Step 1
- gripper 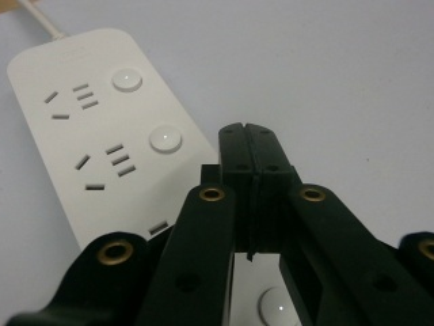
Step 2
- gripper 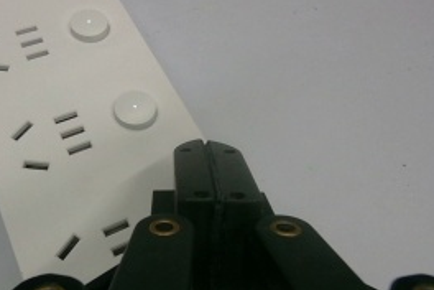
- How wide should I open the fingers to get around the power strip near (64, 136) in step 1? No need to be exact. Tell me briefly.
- Roughly 7 centimeters.
